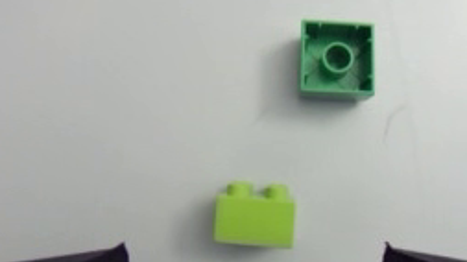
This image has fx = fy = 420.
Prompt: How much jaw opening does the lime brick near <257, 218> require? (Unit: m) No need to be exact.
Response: Just about 0.02 metres.

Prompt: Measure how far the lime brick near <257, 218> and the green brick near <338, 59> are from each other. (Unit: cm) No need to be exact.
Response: About 8 centimetres, straight-line.

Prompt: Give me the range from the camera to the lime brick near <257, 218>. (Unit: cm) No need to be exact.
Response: Looks like 16 centimetres.

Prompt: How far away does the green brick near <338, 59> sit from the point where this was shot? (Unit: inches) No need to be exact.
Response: It's about 7 inches away.

